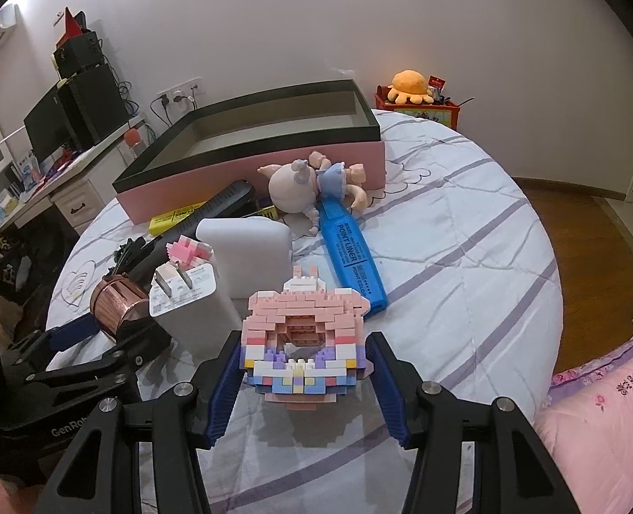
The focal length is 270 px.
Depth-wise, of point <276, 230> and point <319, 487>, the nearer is point <319, 487>.
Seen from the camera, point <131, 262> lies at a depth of 0.177 m.
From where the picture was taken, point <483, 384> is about 0.108 m away.
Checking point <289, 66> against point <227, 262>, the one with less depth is point <227, 262>.
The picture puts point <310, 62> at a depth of 0.945 m.
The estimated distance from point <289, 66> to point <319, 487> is 1.285 m.
